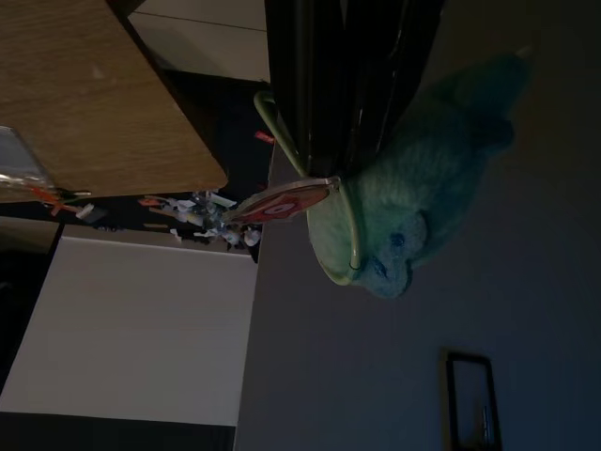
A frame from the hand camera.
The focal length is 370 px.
Check whether the spot at (53, 48) lies at a greater depth than the spot at (161, 146). Answer yes or no. No.
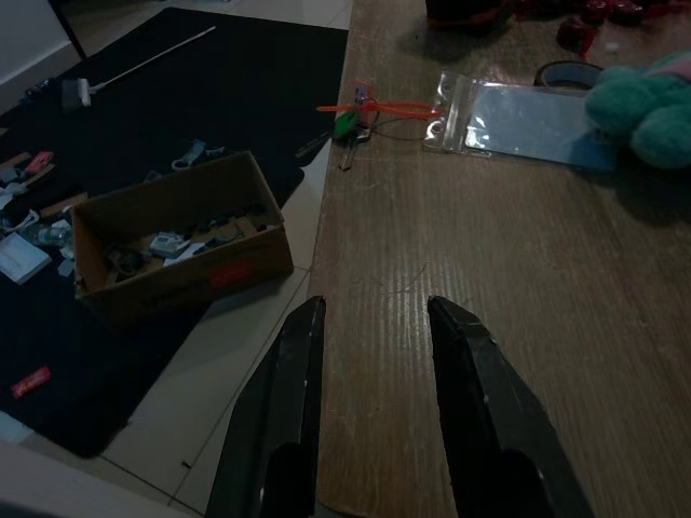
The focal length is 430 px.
Check whether the spot at (129, 272) lies at a greater depth than the spot at (353, 390). Answer yes or no. Yes.
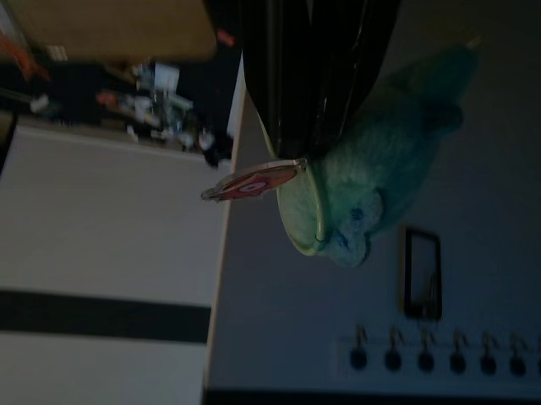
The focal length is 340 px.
Check whether the spot at (445, 283) lies at a greater depth than the spot at (55, 27). Answer yes or no. Yes.
